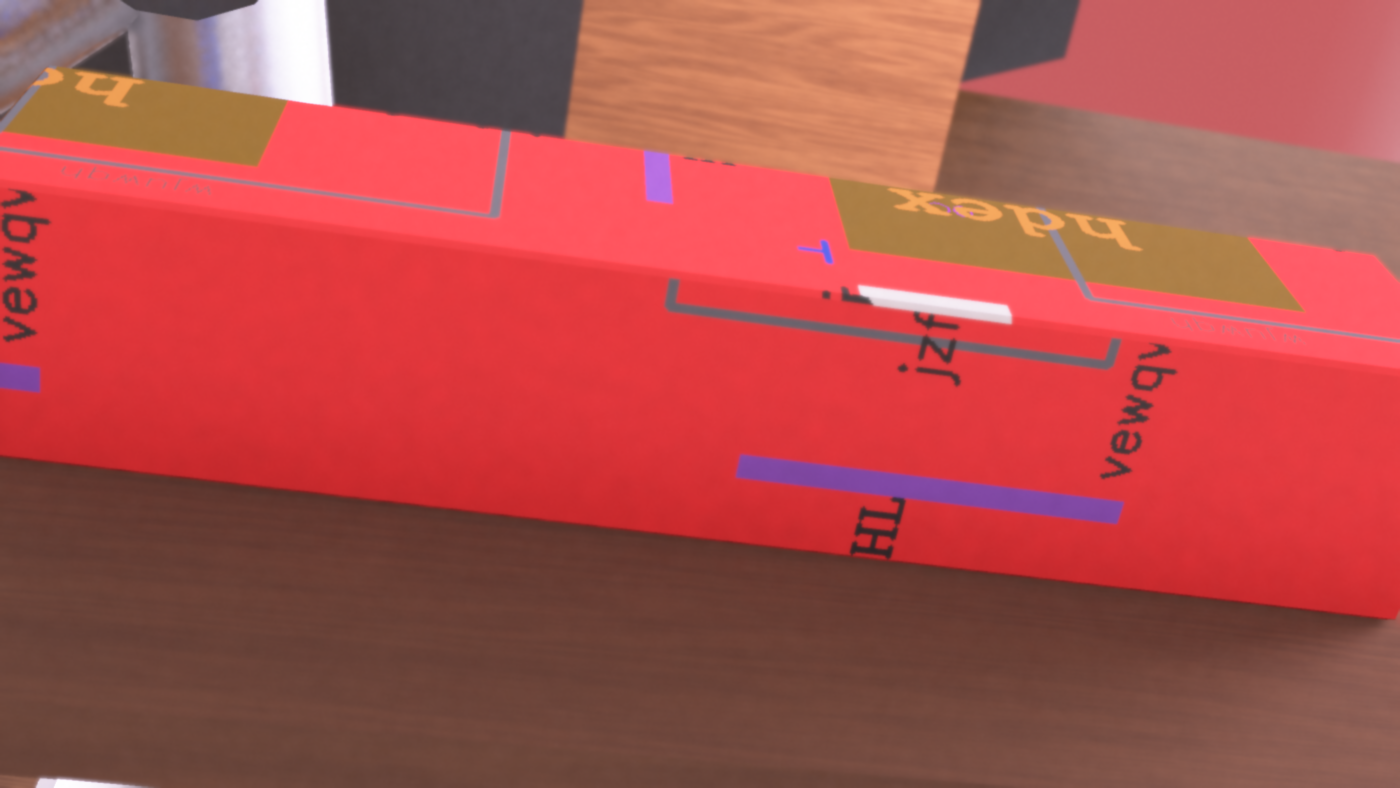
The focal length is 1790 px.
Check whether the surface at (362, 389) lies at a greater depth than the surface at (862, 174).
Nope
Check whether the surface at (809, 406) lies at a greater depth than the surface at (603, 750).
Yep
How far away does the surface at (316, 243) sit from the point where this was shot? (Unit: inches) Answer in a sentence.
That's 9.0 in.
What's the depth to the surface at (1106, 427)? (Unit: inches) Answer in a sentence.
That's 9.8 in.
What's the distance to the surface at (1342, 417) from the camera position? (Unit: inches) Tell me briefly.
Approximately 9.8 in.
